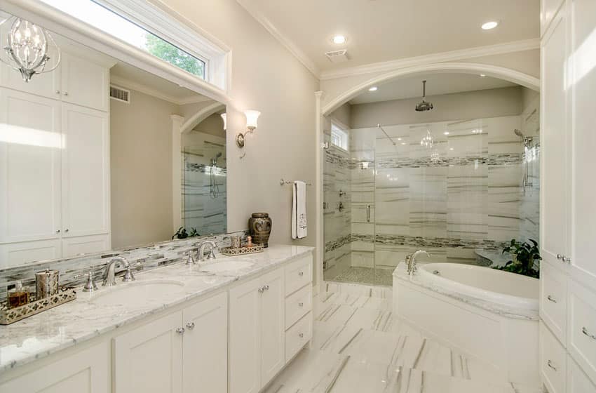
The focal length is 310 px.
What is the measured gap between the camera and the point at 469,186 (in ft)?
15.6

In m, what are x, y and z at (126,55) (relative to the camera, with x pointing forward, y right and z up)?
(1.64, -0.90, 0.74)

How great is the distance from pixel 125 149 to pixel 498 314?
8.82ft

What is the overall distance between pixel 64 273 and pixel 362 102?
16.0 feet

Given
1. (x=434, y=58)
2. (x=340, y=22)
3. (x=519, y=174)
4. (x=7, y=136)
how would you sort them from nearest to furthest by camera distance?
1. (x=7, y=136)
2. (x=340, y=22)
3. (x=434, y=58)
4. (x=519, y=174)

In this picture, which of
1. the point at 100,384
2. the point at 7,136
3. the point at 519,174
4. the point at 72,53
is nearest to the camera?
the point at 100,384

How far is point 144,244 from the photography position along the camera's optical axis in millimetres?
1727

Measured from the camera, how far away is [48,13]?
4.27 ft

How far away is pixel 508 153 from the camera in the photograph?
4.52m

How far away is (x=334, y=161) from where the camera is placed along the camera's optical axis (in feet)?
15.3

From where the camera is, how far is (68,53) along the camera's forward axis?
1392 mm

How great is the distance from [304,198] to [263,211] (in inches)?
26.9

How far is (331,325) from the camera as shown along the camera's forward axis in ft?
9.89

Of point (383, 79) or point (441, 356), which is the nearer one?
point (441, 356)

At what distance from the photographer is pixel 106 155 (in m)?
1.53

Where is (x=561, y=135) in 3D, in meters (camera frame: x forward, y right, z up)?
(1.75, 1.48, 0.34)

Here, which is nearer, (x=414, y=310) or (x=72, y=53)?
(x=72, y=53)

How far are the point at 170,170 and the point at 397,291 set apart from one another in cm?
250

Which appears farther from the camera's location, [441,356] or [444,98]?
[444,98]

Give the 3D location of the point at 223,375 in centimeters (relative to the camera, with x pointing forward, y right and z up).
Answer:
(152, -37, -87)

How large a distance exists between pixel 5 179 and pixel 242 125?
1609mm

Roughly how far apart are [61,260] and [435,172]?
489 centimetres

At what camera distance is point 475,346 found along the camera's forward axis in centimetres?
241
